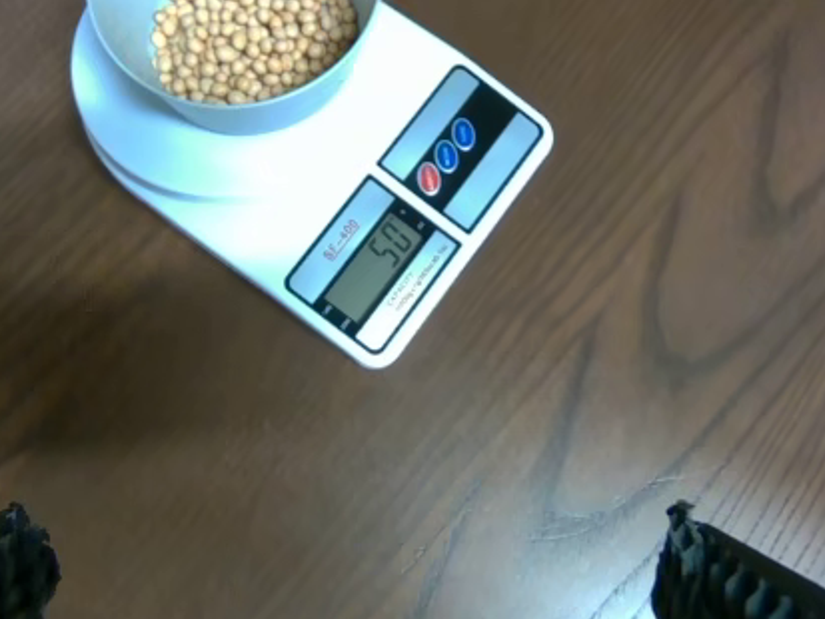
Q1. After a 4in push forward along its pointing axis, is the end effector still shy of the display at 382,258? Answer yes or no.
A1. Yes

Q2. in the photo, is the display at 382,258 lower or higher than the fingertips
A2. Higher

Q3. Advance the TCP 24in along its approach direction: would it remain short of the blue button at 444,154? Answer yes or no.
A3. No

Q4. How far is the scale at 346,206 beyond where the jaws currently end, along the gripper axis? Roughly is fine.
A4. Roughly 9in

